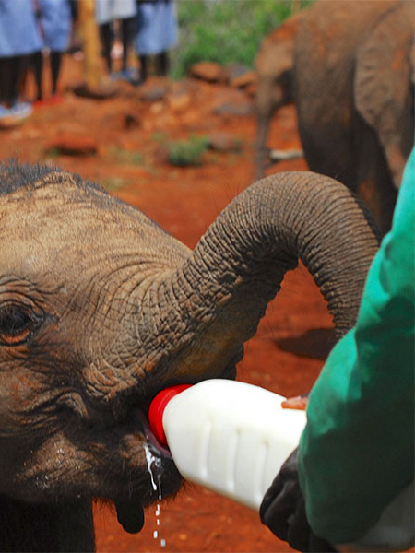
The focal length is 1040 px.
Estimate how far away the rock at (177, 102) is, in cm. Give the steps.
Endpoints: (167, 101), (190, 101)
Physical span ≈ 26.7 cm
Span in the image = 190 − 167 = 23 px
Distance from the camera = focal length × physical span ÷ span in the image = 1040 × 26.7 ÷ 23 = 1207.3 cm
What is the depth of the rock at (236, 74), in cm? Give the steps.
Endpoints: (224, 71), (253, 71)
Physical span ≈ 35.8 cm
Span in the image = 253 − 224 = 29 px
Distance from the camera = focal length × physical span ÷ span in the image = 1040 × 35.8 ÷ 29 = 1283.9 cm
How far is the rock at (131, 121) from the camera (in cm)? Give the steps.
Endpoints: (123, 121), (140, 121)
Physical span ≈ 19.3 cm
Span in the image = 140 − 123 = 17 px
Distance from the camera = focal length × physical span ÷ span in the image = 1040 × 19.3 ÷ 17 = 1180.7 cm
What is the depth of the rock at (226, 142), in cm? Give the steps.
Endpoints: (207, 142), (242, 144)
Physical span ≈ 35.4 cm
Span in the image = √((242 − 207)² + (144 − 142)²) = 35 px
Distance from the camera = focal length × physical span ÷ span in the image = 1040 × 35.4 ÷ 35 = 1051.9 cm
